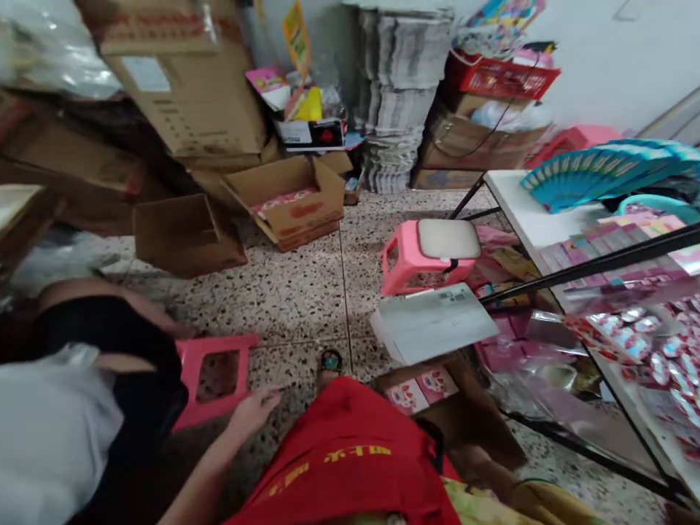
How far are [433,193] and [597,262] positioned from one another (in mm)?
1191

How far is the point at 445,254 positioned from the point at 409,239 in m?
0.16

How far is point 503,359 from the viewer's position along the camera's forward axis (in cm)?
90.4

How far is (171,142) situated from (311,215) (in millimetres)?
599

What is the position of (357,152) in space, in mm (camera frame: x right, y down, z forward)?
(53, -939, 1477)

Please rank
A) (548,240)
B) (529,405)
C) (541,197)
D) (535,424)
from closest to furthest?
1. (548,240)
2. (541,197)
3. (535,424)
4. (529,405)

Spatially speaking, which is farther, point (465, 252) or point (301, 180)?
point (301, 180)

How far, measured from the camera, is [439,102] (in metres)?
1.04

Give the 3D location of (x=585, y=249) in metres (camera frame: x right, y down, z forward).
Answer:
(0.581, -0.044, 0.502)

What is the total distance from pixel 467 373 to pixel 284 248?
1.16 m

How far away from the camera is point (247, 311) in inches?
47.22

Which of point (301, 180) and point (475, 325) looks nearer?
point (475, 325)

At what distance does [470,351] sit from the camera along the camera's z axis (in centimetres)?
104.9

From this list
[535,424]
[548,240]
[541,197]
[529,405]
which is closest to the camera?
[548,240]

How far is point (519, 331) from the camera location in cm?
96.9

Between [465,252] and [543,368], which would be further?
[543,368]

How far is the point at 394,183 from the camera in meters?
1.47

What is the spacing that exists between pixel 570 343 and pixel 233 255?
5.636ft

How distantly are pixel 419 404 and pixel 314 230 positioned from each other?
115.5 centimetres

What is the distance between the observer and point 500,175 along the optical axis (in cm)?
79.4

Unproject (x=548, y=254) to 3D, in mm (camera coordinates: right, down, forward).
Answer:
(583, -33, 609)

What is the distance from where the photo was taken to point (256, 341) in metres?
1.12

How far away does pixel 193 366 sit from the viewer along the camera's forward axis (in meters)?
0.74
